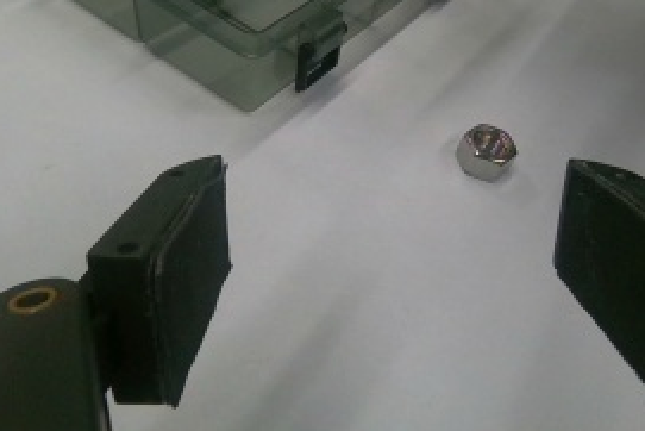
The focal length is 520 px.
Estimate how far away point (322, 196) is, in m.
0.196
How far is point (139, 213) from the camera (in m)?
0.079
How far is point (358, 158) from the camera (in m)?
0.212
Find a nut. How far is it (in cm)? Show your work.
Position in the image: (486, 151)
Endpoints: (465, 172), (505, 132)
Size in pixels = sqrt((505 - 465)**2 + (172 - 132)**2) = 57 px
Real size ~ 2.4 cm
Depth = focal length * real size / size in pixels = 520 * 2.4 / 57 = 21.9 cm
